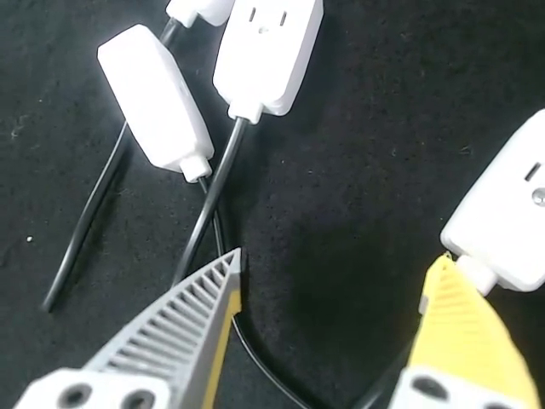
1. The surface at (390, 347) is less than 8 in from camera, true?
Yes.
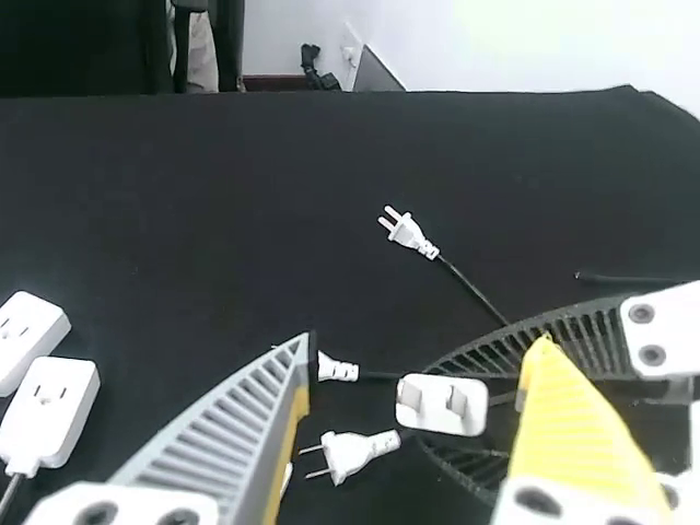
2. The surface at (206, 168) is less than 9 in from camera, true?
No.
